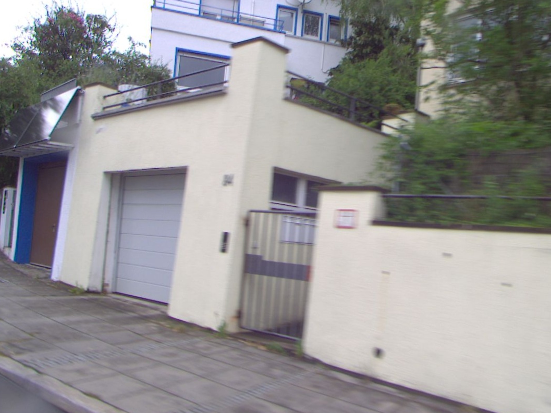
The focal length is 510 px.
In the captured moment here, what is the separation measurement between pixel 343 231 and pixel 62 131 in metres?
7.24

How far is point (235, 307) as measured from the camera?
259 inches

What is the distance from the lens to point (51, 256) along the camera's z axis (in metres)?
11.3

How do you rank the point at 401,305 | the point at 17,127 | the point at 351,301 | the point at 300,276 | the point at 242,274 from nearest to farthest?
the point at 401,305 < the point at 351,301 < the point at 300,276 < the point at 242,274 < the point at 17,127

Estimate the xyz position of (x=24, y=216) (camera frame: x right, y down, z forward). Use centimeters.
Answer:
(-563, 25, 1217)

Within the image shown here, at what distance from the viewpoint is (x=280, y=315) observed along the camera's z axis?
7.10m

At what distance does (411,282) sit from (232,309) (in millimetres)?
2510

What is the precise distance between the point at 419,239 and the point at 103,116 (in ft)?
21.2

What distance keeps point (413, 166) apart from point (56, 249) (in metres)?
7.14

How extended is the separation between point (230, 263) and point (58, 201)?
6.17 m

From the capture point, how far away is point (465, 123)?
18.9 feet

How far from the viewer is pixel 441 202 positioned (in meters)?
5.18

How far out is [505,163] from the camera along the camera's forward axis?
508cm

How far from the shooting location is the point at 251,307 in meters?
6.63

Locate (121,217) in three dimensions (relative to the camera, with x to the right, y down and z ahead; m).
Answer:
(-2.71, 0.20, 9.39)

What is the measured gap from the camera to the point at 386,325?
505cm

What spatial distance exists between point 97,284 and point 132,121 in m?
2.74

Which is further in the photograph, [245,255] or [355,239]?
[245,255]

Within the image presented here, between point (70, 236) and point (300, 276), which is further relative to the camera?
point (70, 236)

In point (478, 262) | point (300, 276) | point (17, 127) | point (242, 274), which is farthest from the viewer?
point (17, 127)

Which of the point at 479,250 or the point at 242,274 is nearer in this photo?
the point at 479,250

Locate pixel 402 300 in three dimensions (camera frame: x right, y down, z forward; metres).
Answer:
(1.27, 0.91, 5.00)

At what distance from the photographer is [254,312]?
6776 mm
